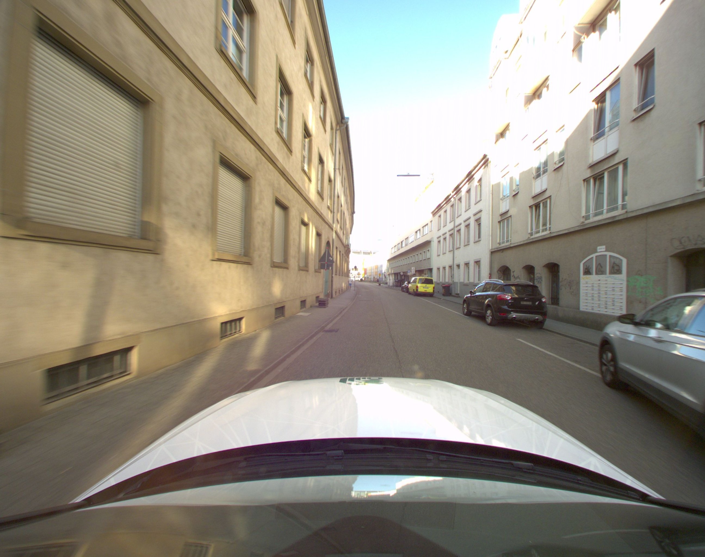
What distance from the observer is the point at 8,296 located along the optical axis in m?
2.46

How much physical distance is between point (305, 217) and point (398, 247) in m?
46.6

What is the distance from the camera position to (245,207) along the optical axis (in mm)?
6854

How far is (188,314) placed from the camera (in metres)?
4.74

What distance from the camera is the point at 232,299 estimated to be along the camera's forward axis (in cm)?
609

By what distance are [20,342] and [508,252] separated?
17.2 meters

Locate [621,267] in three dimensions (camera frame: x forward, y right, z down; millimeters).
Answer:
(7851, 7858, -280)

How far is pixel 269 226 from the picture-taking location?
8.02 meters

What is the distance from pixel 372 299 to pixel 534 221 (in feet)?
36.4

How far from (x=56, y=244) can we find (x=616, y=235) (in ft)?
40.6

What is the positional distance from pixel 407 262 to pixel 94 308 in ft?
147

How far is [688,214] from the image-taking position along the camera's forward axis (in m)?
6.21

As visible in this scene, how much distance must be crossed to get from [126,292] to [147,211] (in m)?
1.23

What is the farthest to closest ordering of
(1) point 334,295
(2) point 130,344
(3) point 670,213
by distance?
(1) point 334,295 > (3) point 670,213 > (2) point 130,344

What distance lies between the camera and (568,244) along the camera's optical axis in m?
10.2

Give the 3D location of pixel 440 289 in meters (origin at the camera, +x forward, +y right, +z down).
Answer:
(29.55, 9.30, 1.40)

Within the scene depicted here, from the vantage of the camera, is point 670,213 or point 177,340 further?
point 670,213

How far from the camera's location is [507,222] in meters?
15.4

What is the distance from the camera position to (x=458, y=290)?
24242 mm

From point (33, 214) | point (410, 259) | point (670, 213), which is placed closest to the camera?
point (33, 214)

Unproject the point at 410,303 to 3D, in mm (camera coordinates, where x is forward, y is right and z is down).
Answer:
(17284, 3449, 1684)

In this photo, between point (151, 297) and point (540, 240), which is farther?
point (540, 240)

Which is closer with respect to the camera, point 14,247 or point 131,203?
point 14,247
